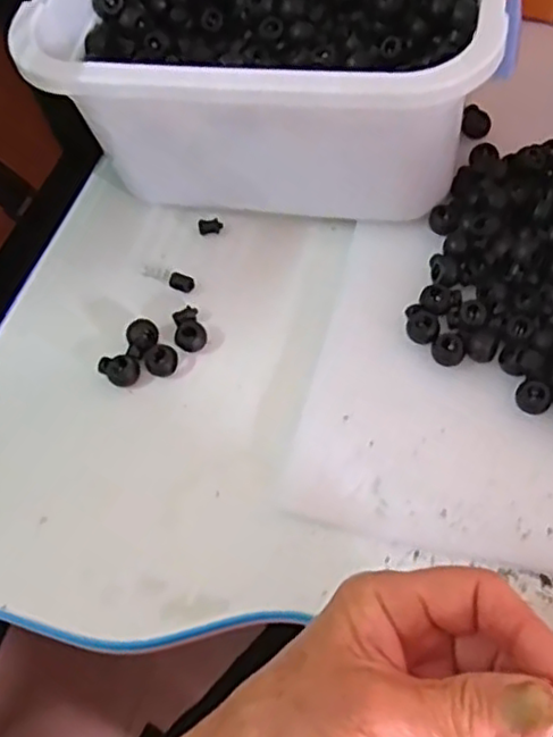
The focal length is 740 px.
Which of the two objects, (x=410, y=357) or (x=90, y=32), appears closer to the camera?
(x=410, y=357)

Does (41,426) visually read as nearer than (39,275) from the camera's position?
Yes

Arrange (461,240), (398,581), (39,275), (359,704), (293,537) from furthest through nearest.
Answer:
(39,275), (461,240), (293,537), (398,581), (359,704)

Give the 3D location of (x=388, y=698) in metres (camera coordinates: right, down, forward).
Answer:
(0.036, 0.105, 0.236)

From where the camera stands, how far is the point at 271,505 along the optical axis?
0.372 m

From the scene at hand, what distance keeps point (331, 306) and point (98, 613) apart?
0.199m

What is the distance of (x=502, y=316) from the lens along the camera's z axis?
0.388m

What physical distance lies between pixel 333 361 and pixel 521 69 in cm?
25.4

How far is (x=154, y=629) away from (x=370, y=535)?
110 mm

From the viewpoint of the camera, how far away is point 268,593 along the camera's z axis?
0.353m

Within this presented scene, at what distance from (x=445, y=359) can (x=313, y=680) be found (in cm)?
18.9

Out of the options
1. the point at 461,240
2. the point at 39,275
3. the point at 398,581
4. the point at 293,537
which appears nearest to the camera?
the point at 398,581

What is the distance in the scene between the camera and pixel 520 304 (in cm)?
39.0

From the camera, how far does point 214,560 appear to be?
364 mm

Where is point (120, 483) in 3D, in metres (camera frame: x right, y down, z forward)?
(-0.082, 0.060, 0.394)

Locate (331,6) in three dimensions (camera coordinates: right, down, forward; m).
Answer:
(0.032, -0.215, 0.428)

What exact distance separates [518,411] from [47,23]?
0.322m

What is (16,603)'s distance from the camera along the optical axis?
1.199ft

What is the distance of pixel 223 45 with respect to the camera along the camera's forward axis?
439 millimetres

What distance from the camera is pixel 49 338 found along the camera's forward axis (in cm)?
43.5

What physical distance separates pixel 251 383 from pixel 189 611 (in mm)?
122

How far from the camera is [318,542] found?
0.361 m

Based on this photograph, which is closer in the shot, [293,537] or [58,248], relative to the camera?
[293,537]
